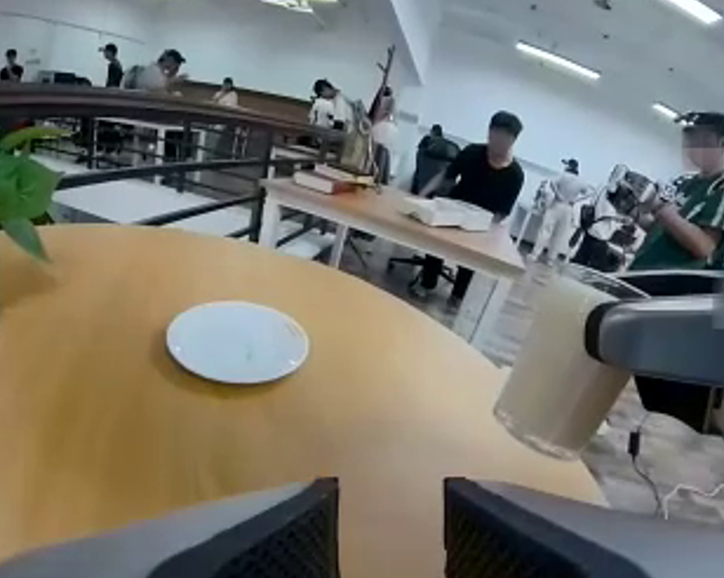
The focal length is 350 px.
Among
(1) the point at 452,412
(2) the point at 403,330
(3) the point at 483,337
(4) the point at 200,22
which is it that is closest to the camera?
(1) the point at 452,412

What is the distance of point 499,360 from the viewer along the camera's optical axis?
2.08 m

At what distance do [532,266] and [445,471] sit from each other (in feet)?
17.18

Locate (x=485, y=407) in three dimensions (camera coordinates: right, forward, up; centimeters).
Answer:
(14.5, 39.0, -14.0)

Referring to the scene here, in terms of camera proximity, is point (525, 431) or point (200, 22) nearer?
point (525, 431)

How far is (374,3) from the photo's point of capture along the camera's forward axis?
8.311 feet

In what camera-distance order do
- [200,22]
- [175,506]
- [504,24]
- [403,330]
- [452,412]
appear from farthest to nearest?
[200,22] > [504,24] > [403,330] > [452,412] > [175,506]

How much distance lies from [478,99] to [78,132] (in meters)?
5.60

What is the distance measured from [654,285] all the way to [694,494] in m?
2.13

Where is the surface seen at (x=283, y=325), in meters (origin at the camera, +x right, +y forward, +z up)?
(-0.097, 0.430, -0.044)

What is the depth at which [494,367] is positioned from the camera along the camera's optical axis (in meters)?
0.48

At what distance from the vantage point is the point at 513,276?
114.2 cm

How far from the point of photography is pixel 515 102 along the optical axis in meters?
4.97

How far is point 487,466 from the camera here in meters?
0.30

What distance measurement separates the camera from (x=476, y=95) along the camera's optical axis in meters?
5.10

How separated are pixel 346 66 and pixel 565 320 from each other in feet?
20.64

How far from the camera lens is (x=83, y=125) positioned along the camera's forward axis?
3.49 meters

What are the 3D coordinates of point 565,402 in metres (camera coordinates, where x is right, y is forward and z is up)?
(0.083, 0.128, -0.047)

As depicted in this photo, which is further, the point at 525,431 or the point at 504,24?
the point at 504,24

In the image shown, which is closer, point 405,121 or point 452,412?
point 452,412

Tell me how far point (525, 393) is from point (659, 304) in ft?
0.22

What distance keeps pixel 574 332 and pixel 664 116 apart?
272.44 inches

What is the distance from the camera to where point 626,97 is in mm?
4409
